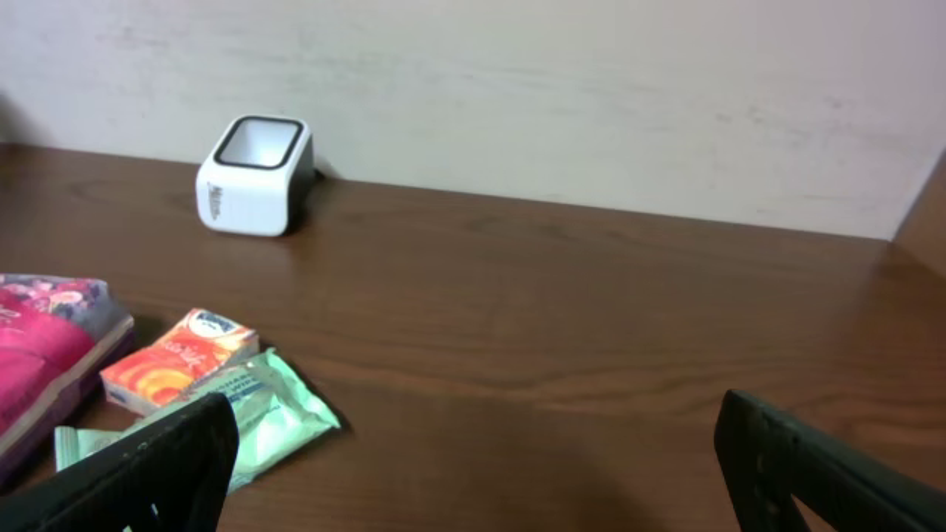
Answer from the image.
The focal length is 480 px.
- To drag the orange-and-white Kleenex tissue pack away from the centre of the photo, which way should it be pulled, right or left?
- Left
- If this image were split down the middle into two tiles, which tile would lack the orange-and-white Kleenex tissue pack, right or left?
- Right
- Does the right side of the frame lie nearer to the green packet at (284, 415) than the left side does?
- No
